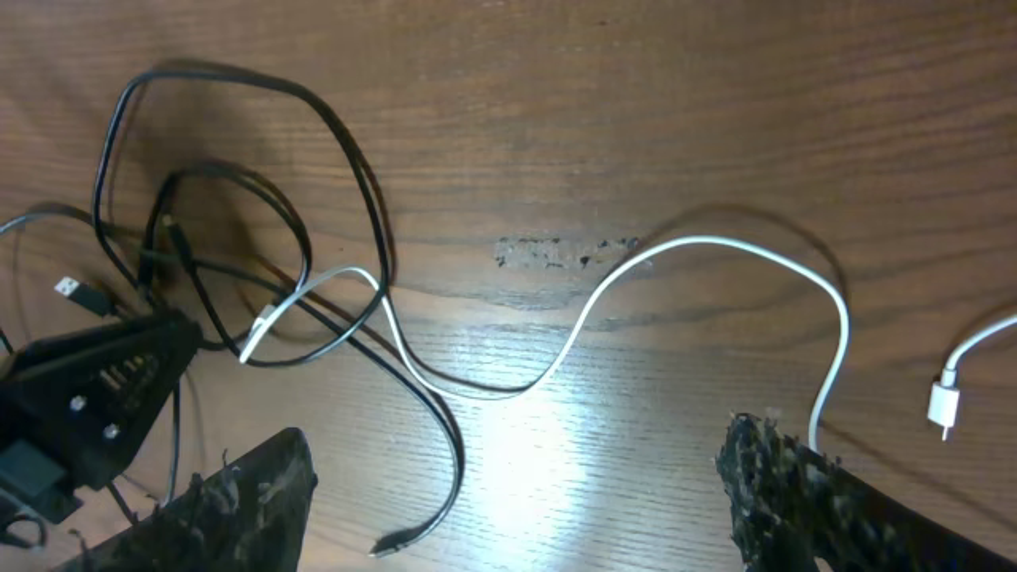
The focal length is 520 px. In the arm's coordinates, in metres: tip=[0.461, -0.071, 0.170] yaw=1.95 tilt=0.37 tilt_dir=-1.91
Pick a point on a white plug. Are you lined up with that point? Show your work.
White plug: at (944, 399)
Spot straight below the gripper: (604, 290)
Gap right in the picture ≈ 0.150 m
Gap up in the picture ≈ -0.039 m
Picture right, in the arm's axes = (cos(yaw), sin(yaw)) = (cos(1.95), sin(1.95)) = (-0.370, 0.929)
Picture up, in the arm's axes = (-sin(yaw), cos(yaw)) = (-0.929, -0.370)
Move = gap right * picture right + gap up * picture up = 0.150 * (-0.370, 0.929) + (-0.039) * (-0.929, -0.370) = (-0.019, 0.154) m
New position = tip + move = (0.461, -0.071) + (-0.019, 0.154) = (0.442, 0.083) m
Distance to move = sqrt((-0.019)^2 + 0.154^2) = 0.155 m
Lined up (within 0.02 m)? 0.155 >= 0.02, so no
